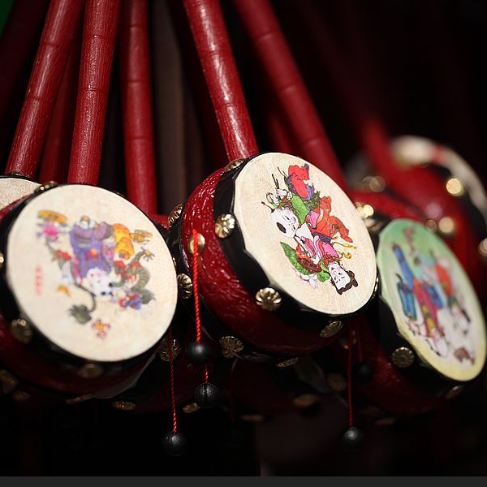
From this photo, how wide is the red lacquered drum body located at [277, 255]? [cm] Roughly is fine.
7 cm
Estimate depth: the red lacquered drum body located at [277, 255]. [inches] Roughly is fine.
19 in
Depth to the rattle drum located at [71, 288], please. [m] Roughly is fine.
0.45 m
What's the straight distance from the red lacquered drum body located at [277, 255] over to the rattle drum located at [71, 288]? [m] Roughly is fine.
0.08 m
